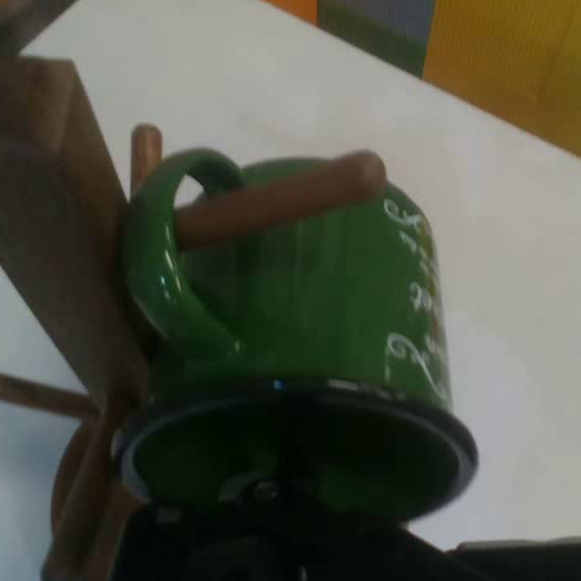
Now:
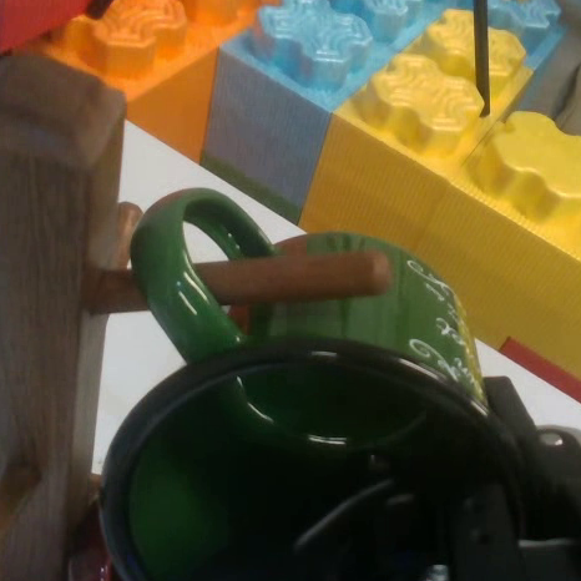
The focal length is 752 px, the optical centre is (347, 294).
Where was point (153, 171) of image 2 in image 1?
[261, 38]
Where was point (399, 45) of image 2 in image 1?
out of view
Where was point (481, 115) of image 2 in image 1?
out of view
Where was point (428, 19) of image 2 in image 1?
out of view
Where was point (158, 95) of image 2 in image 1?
out of view
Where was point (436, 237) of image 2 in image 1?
[573, 58]
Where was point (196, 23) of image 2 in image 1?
out of view
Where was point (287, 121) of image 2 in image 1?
out of view
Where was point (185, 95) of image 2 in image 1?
out of view
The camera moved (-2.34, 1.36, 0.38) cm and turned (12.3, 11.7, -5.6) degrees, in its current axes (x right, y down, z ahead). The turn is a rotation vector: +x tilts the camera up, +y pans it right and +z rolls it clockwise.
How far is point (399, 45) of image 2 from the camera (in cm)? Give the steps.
Match in image 1: out of view, so can't triangulate
Depth by eye: about 109.1 cm
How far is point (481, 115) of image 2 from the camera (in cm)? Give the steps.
Match in image 1: out of view, so can't triangulate
Depth by eye: about 101.9 cm
